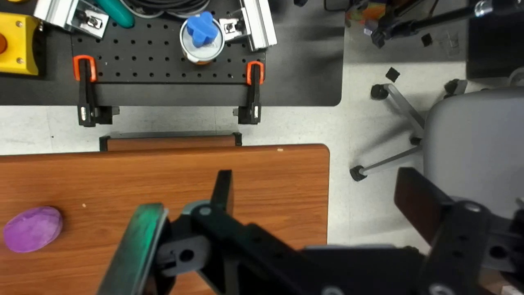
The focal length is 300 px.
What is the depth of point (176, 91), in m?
0.507
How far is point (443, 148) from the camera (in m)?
0.886
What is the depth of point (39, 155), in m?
0.448
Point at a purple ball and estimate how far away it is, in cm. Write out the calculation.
Location: (32, 228)
Endpoints: (24, 211), (42, 247)
Size in pixels = sqrt((42 - 24)**2 + (247 - 211)**2) = 40 px
Real size ~ 5.6 cm
Depth = focal length * real size / size in pixels = 300 * 5.6 / 40 = 42.0 cm
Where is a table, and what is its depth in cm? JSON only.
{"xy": [278, 184], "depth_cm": 52.7}
